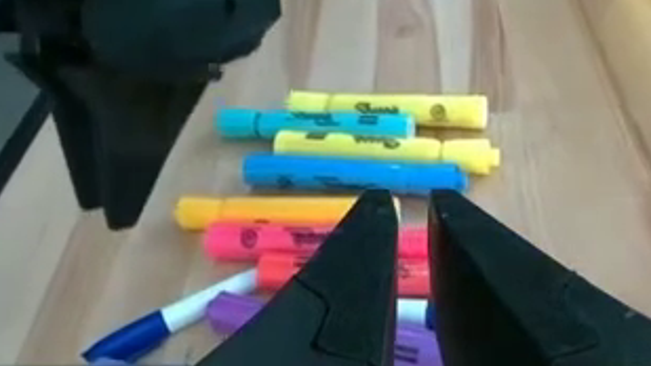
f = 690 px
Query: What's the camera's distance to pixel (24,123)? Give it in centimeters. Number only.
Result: 48.7
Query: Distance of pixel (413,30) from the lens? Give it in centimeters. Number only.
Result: 47.1
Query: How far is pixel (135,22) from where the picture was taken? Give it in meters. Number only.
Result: 0.225
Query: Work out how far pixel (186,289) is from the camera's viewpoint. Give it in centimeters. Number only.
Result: 34.7
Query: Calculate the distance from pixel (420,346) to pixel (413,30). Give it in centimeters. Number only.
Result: 25.9
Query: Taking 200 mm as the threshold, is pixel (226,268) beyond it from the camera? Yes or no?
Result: Yes
